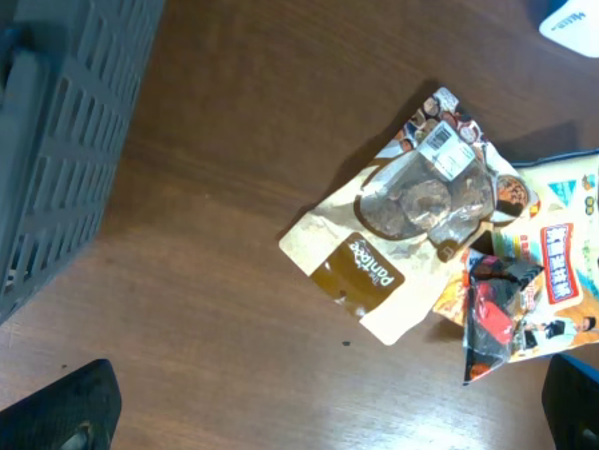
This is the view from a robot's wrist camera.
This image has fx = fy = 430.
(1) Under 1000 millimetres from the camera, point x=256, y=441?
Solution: yes
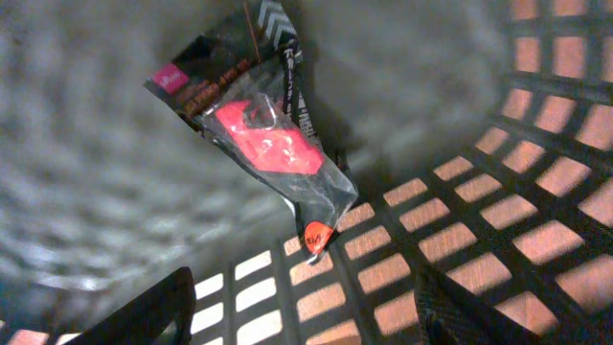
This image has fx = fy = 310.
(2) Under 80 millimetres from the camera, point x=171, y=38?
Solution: no
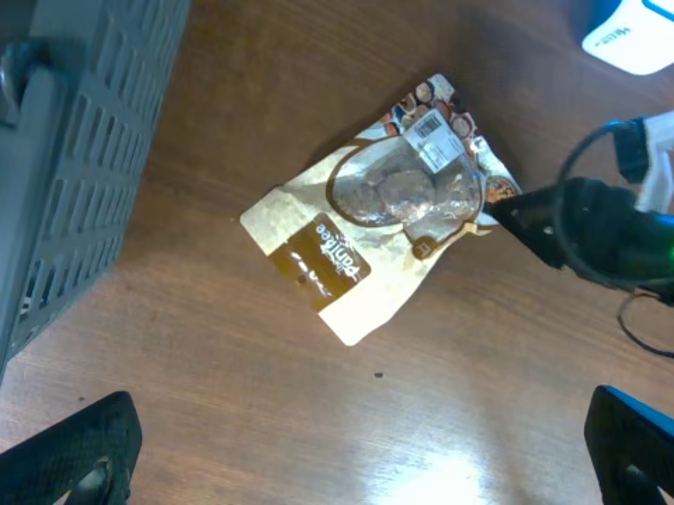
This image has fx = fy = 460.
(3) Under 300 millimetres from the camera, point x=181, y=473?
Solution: no
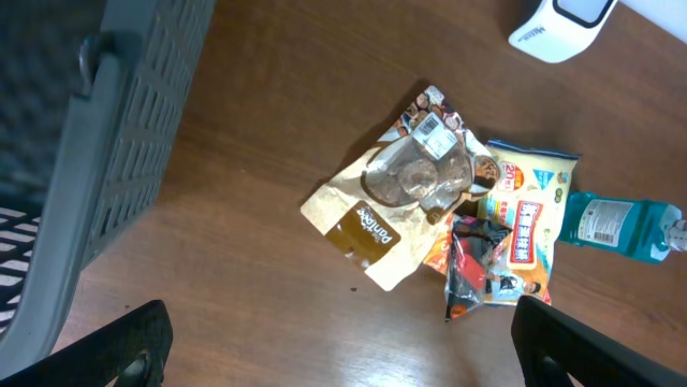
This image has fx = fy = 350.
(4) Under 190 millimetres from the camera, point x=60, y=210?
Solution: yes
